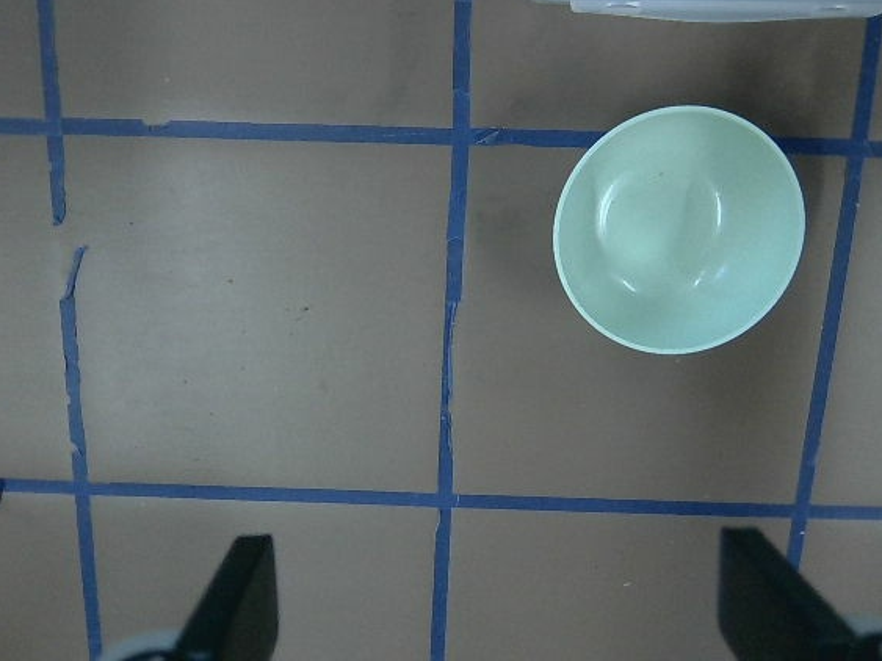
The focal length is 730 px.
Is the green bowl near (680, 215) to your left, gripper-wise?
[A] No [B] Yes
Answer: [A] No
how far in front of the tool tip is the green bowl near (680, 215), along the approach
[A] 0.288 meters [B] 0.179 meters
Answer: [A] 0.288 meters
